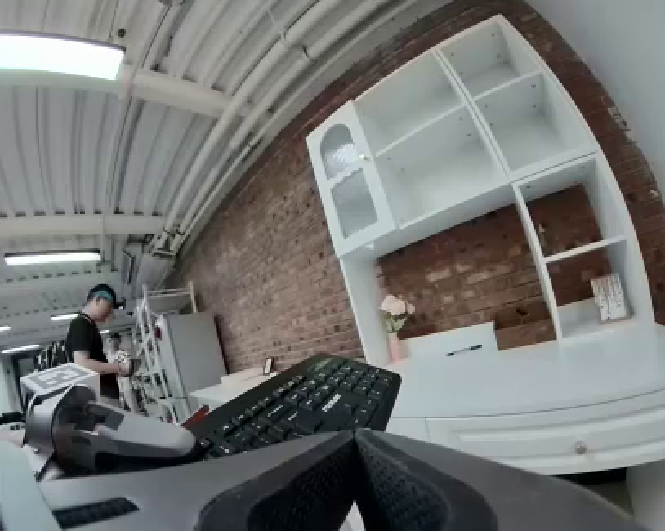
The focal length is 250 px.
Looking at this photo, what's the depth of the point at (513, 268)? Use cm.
The camera is 88.3 cm from the point at (513, 268).

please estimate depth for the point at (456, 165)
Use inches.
39.0 in from the camera.

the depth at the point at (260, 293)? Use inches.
The point at (260, 293) sits about 81.6 in away.

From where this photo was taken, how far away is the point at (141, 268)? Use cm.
Its depth is about 347.1 cm.

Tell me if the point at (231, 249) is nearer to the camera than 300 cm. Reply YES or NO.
YES.

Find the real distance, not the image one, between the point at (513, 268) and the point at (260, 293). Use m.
roughly 1.829 m

